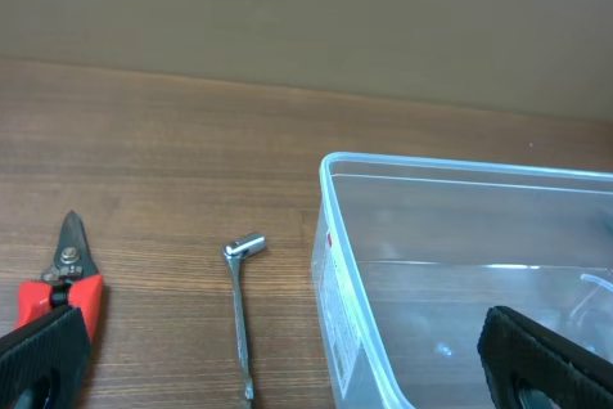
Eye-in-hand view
The distance between the lens and the wrench is 33cm.
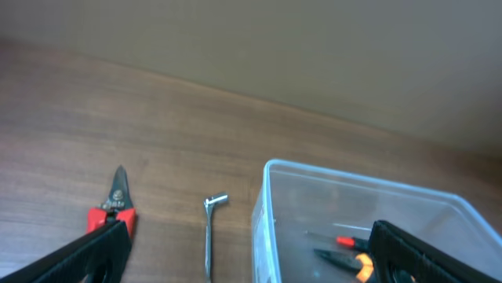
The distance between the lens and the pliers at [115, 209] is 30cm.
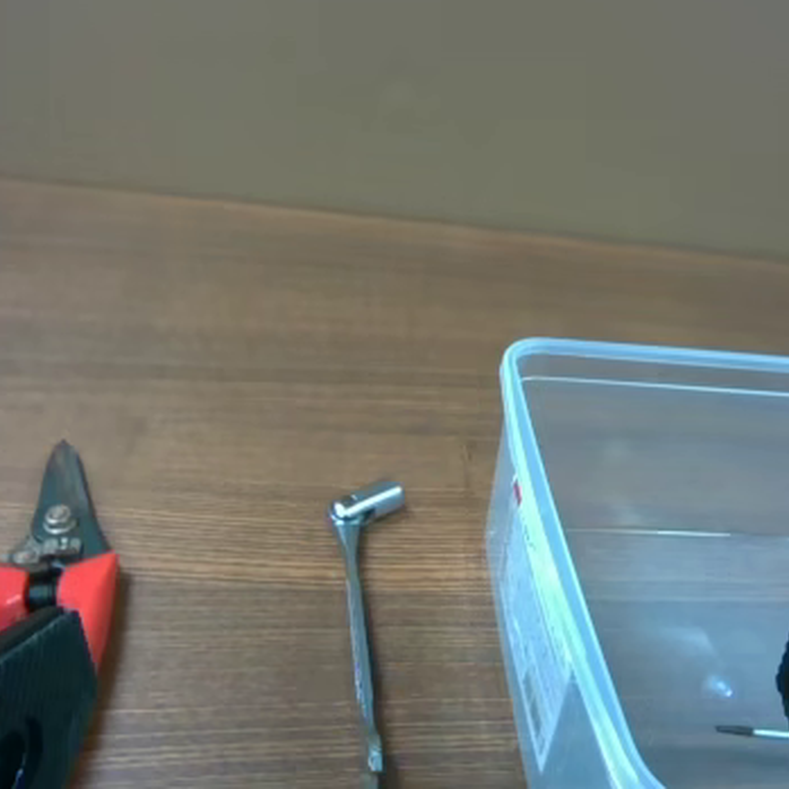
The distance between the lens and the metal socket wrench is 33cm.
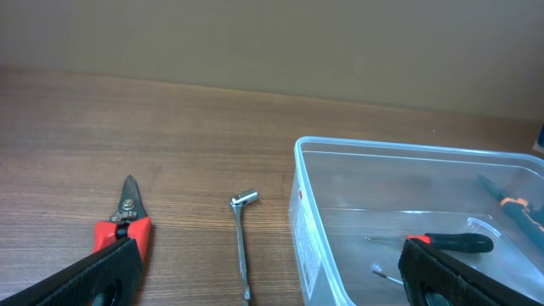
The distance between the lens and the screwdriver at [467, 242] is 31cm.
